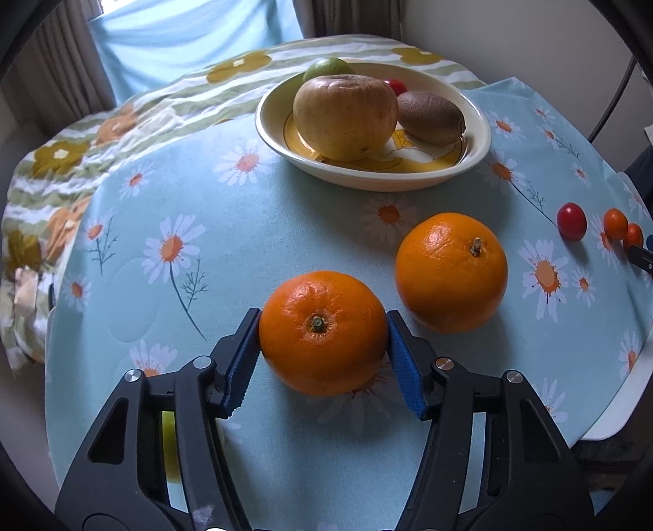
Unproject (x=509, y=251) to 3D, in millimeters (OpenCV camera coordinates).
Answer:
(130, 2, 143)

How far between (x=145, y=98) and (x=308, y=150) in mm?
1041

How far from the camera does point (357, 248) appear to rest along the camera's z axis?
15.4cm

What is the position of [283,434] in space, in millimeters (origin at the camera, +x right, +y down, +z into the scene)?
(-22, 97, 104)

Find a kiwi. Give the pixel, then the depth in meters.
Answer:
[430,118], 0.164 meters

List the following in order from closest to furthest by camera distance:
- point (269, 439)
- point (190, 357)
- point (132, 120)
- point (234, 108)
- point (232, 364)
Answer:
point (232, 364) → point (269, 439) → point (190, 357) → point (234, 108) → point (132, 120)

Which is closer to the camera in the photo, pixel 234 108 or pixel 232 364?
pixel 232 364

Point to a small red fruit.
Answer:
[396,85]

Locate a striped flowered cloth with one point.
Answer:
(122, 118)

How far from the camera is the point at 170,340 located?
132 millimetres

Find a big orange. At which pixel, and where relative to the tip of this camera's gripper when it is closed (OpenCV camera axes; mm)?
(323, 333), offset (0, -4, -41)

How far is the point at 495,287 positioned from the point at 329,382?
8.2 cm

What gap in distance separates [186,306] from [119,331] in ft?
0.23

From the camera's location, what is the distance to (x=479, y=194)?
6.62 inches

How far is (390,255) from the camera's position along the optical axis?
150 millimetres

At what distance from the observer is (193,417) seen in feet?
0.16

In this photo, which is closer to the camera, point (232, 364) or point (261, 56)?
point (232, 364)

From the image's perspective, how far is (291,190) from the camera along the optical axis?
18.1cm

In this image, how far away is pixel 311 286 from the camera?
10.1 cm

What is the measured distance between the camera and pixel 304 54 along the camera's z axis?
0.74m

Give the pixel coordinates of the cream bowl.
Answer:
(475, 153)

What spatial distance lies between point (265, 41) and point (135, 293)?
149.2 cm

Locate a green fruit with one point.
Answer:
(328,67)
